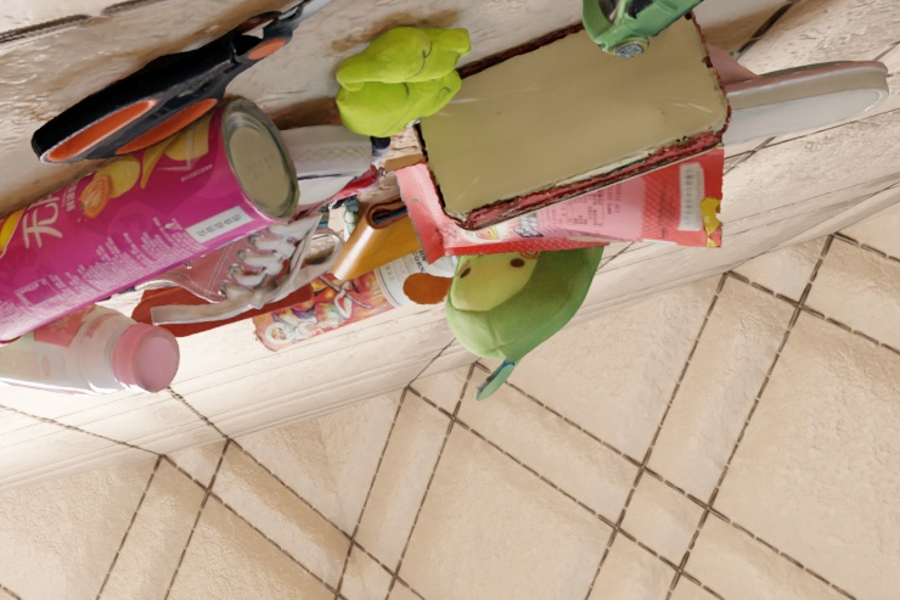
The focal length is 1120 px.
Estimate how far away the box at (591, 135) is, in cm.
64.3
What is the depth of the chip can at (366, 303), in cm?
104.2
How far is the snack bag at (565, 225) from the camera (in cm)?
73.4
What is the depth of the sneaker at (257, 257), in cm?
70.7
